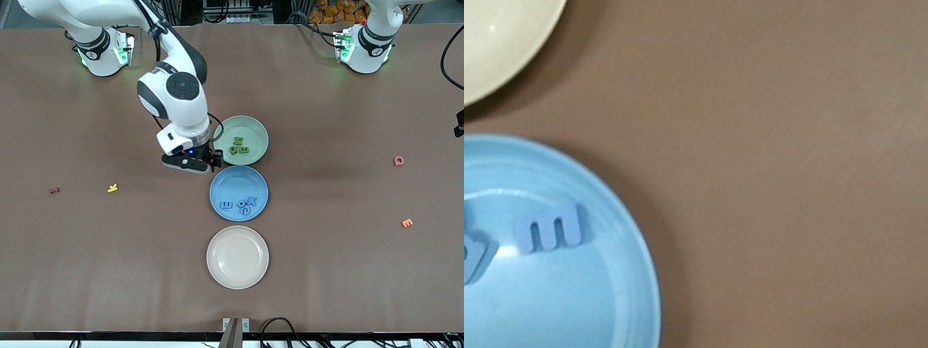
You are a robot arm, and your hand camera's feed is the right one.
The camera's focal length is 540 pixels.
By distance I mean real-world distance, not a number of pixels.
Point x=639, y=243 and point x=607, y=346 sit about 2.6 inches from each other.
The direct distance between point x=547, y=342 and point x=572, y=338 works out to 0.6 inches.
Point x=907, y=165 lies at a distance from point x=587, y=154 of about 7.3 inches.
In camera coordinates, point x=907, y=165 has a depth of 12.0 inches.
Point x=607, y=346 has a depth from the camera of 12.1 inches.
Point x=651, y=88 sits 12.7 inches from the camera.
The estimated depth of point x=547, y=342 from the camera is 12.3 inches.
